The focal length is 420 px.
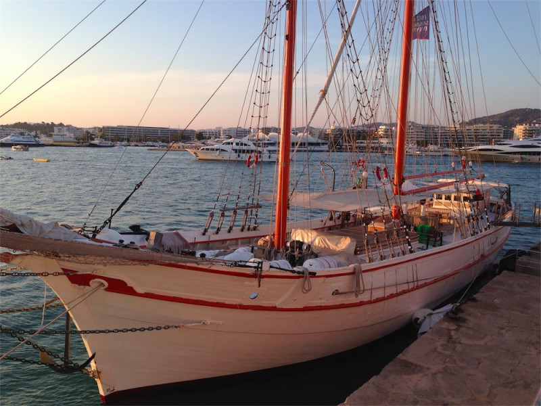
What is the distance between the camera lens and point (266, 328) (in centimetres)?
755

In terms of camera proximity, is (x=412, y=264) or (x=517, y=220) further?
(x=517, y=220)

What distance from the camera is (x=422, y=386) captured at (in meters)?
6.62

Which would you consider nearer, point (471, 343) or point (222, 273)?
point (222, 273)

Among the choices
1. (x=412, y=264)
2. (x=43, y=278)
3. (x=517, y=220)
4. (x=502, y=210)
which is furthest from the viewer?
(x=502, y=210)

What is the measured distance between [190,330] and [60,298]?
6.96 feet

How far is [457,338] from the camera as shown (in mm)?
8242

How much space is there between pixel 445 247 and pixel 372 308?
3.16m

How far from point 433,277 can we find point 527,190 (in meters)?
42.0

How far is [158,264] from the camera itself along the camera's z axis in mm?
6453

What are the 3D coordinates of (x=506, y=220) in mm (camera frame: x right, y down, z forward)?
(8687, 636, 15570)

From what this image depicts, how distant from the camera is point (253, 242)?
36.3 ft

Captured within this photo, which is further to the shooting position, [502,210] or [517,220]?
[502,210]

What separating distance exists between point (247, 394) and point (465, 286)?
8.78 meters

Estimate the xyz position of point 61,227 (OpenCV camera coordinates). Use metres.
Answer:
(-3.09, 0.36, 6.23)

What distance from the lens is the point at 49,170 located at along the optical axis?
50.3 meters

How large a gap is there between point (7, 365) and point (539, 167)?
293 feet

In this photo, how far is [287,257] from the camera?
341 inches

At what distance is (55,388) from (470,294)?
12.0 meters

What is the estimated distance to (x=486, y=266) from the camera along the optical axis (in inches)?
580

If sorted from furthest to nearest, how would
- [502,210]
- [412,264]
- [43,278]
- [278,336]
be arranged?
1. [502,210]
2. [412,264]
3. [278,336]
4. [43,278]

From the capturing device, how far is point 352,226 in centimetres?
1371

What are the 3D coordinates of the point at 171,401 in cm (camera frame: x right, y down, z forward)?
(-179, 359, 763)
